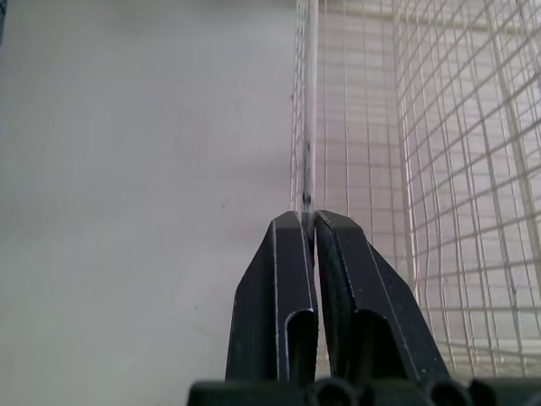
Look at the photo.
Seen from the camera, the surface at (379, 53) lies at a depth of 24.2cm.
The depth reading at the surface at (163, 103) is 22.2cm.
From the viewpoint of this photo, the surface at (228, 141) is 21.7cm away.
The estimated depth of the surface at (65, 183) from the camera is 20.6cm.
